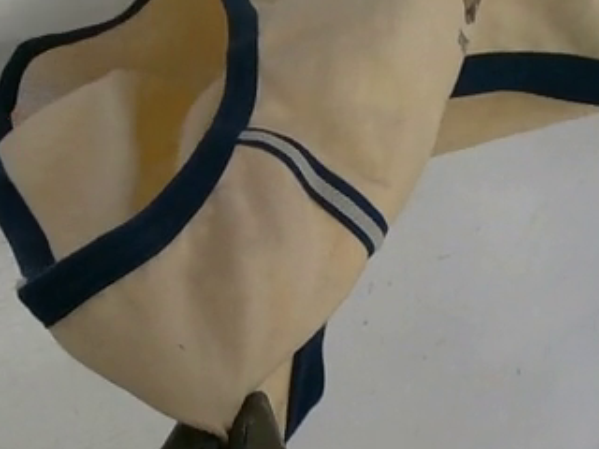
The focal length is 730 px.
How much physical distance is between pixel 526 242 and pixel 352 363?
166 millimetres

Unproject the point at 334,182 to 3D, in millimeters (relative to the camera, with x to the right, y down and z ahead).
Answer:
(7, -9, 154)

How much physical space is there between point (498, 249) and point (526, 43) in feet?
0.94

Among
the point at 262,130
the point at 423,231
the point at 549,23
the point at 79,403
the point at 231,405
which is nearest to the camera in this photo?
the point at 231,405

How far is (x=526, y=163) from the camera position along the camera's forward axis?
48.4 cm

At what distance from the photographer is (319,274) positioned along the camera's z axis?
145mm

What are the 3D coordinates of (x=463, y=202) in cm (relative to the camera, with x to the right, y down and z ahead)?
(10.0, -1.3, 45.1)

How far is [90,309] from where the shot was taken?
12.4 cm

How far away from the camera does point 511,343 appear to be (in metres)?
0.52

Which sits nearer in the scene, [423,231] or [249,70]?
[249,70]

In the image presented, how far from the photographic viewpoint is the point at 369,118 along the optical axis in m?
0.16

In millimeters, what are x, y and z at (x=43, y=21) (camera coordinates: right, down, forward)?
(-95, -75, 271)

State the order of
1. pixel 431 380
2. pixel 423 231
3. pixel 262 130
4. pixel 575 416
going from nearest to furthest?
pixel 262 130 → pixel 423 231 → pixel 431 380 → pixel 575 416

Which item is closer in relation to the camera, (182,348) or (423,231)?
(182,348)

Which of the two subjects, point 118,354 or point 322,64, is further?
point 322,64

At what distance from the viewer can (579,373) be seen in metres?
0.60

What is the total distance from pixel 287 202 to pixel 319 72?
3.4cm

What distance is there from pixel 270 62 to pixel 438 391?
0.36 meters

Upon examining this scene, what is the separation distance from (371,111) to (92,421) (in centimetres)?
22.0

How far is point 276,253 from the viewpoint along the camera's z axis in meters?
0.14

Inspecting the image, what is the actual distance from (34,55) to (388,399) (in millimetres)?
293

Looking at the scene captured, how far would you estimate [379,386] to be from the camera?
0.44 metres

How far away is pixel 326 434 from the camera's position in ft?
1.37
